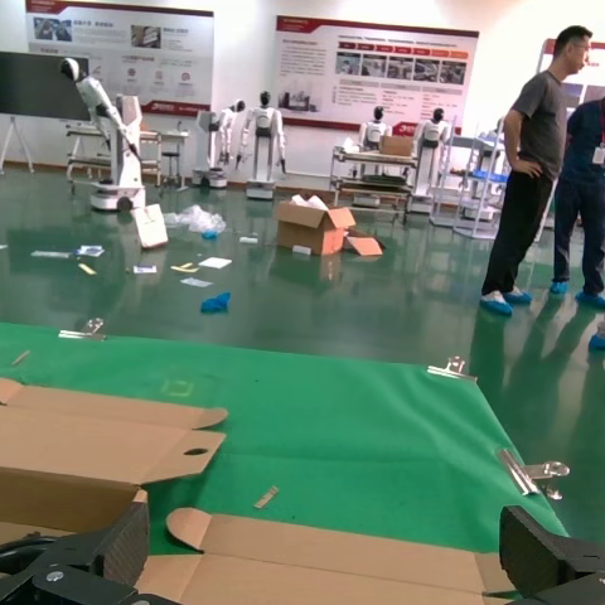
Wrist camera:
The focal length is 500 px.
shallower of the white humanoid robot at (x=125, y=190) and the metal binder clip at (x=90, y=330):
The metal binder clip
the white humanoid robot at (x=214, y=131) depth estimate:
248 in
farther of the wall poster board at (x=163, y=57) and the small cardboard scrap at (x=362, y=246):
The wall poster board
